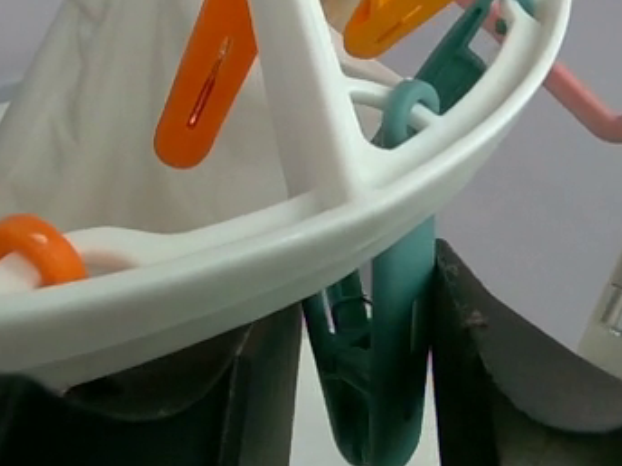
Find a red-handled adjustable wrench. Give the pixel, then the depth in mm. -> I don't see the red-handled adjustable wrench anywhere in the frame.
Find a white garment. Give the pixel, then the depth in mm. -> <109, 94>, 427 mm
